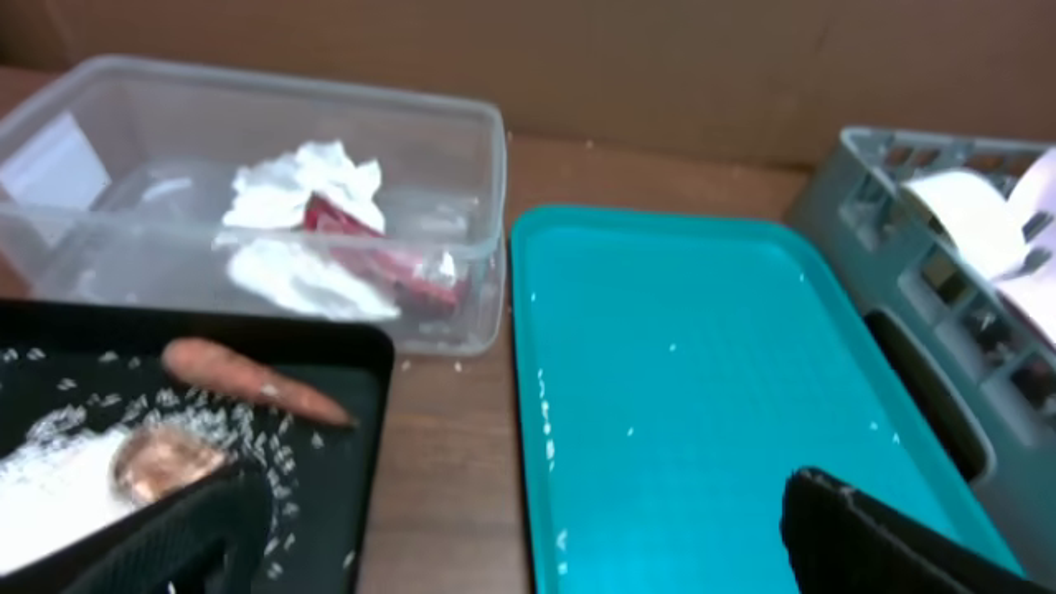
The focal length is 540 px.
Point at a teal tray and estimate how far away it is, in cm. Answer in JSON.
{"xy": [710, 380], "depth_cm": 40.8}
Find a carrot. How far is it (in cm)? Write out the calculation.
Pixel: (203, 363)
Opposite edges: (165, 351), (340, 405)
Apparent size = √((340 − 165)² + (405 − 351)²) = 183 px
Actual size ≈ 11.2 cm
Depth = focal length × actual size ÷ apparent size = 540 × 11.2 ÷ 183 = 33.0 cm
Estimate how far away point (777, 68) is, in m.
0.564
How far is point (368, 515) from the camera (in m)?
0.305
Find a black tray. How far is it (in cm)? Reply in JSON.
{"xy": [101, 344], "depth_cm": 34.1}
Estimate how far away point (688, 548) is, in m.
0.317
